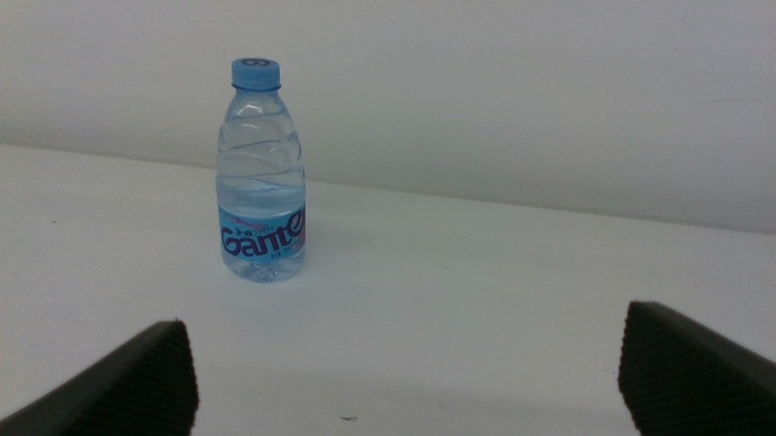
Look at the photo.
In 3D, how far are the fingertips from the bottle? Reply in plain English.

Measured from the fingertips, the bottle is 28.8 cm away.

